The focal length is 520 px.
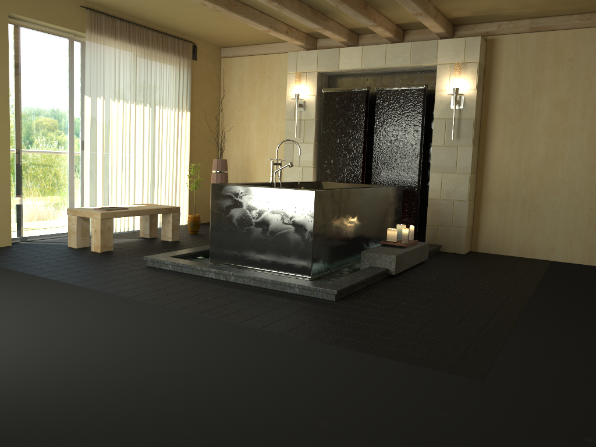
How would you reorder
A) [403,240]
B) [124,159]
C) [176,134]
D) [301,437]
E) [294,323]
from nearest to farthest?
1. [301,437]
2. [294,323]
3. [403,240]
4. [124,159]
5. [176,134]

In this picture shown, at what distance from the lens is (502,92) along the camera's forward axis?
19.3 feet

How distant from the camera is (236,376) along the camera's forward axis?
7.58ft

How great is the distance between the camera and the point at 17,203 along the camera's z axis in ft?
17.9

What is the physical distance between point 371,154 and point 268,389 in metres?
4.89

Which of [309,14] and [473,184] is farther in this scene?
[473,184]

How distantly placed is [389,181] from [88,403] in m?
4.86

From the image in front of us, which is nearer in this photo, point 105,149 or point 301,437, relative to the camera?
point 301,437

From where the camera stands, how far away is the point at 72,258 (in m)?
4.78

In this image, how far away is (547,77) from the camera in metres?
5.64

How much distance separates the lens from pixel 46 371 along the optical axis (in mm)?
2288

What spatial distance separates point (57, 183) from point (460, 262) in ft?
14.9

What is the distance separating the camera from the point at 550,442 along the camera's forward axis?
186 centimetres

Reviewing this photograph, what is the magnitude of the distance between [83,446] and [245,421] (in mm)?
557

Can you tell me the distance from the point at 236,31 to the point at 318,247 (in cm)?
385

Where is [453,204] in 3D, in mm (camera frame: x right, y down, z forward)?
(1782, -127, 5928)

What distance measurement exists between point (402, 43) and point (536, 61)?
58.7 inches

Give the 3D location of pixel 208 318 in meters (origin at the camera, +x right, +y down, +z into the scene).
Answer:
(-0.54, 0.63, 3.14)

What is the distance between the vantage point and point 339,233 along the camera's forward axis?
15.0 ft

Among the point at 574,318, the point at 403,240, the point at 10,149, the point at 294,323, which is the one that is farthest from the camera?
the point at 10,149

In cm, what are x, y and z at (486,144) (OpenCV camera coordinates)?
(220, -83, 601)

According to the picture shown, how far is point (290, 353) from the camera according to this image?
8.59ft

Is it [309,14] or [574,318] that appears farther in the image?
[309,14]
